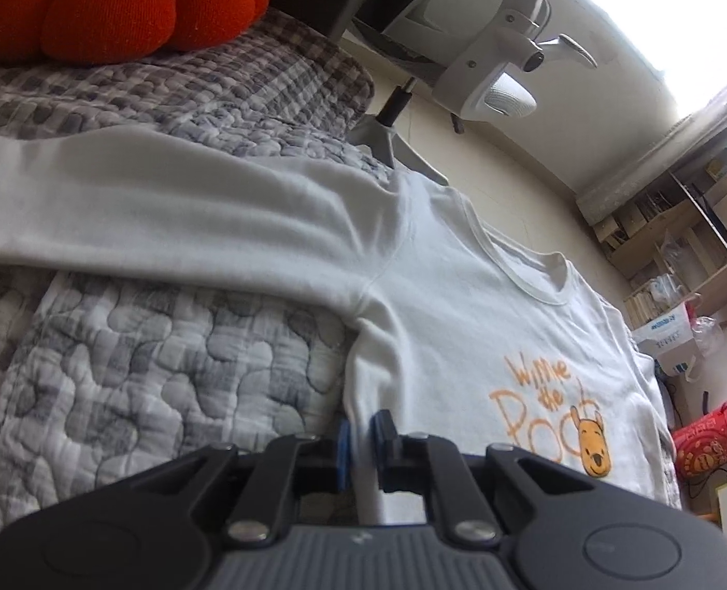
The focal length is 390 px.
[request] How do point (101, 297) and point (226, 130) compare, which is closer to the camera?
[reply] point (101, 297)
[request] Which one is closer to the lens, point (599, 543) or point (157, 319), in this image?
[reply] point (599, 543)
[request] Camera-to-point (264, 321) range? [cm] Digits only.
[reply] 17.3
[request] What depth does the camera see point (678, 228) at? [cm] Digits only.
[reply] 179.3
[request] What is the true 3D distance from point (101, 297) to point (157, 319)? [cm] Digits only.
[reply] 3.0
[request] Given 35 centimetres, is point (441, 0) nearer the camera than that?
[reply] No.
